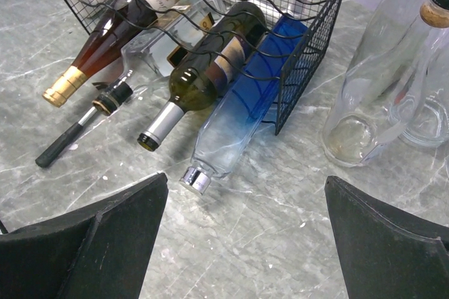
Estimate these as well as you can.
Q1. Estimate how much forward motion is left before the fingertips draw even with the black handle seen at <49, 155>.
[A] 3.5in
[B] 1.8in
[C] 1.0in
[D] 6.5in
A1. [D] 6.5in

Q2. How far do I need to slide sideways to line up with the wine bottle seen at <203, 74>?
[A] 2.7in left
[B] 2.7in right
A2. [A] 2.7in left

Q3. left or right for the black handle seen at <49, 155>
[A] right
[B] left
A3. [B] left

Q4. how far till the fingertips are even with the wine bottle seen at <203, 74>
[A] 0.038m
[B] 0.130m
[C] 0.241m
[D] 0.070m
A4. [C] 0.241m

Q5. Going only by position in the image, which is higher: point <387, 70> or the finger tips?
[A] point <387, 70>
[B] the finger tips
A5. [A] point <387, 70>

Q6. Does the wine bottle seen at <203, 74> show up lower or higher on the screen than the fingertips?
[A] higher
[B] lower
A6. [A] higher

